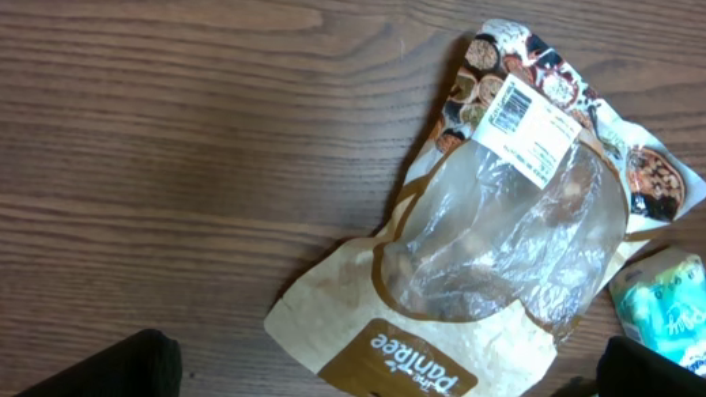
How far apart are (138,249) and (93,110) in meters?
0.081

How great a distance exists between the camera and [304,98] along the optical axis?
257 mm

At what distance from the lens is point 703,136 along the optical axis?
0.265 meters

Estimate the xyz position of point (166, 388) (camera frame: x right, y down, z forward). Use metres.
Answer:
(-0.040, 0.041, 0.097)

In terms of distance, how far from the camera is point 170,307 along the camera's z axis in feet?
0.868

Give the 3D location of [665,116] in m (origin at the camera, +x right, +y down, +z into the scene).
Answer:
(0.198, -0.052, 0.263)

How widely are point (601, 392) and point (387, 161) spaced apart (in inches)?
7.28

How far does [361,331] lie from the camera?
23.0cm

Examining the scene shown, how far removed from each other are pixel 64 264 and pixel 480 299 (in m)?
0.232

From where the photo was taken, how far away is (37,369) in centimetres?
26.5

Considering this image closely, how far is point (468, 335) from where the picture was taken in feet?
0.723

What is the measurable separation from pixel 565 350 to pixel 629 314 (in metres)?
0.045

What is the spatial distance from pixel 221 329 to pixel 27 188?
13.3 cm

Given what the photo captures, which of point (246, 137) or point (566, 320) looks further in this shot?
point (246, 137)

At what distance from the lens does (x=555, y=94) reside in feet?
0.719

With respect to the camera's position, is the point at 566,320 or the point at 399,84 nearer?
the point at 566,320

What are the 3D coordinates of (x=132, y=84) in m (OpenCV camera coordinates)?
(-0.122, -0.063, 0.255)

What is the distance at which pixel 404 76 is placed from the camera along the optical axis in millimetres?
258

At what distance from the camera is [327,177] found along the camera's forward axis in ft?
0.857

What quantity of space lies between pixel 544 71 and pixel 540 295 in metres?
0.115
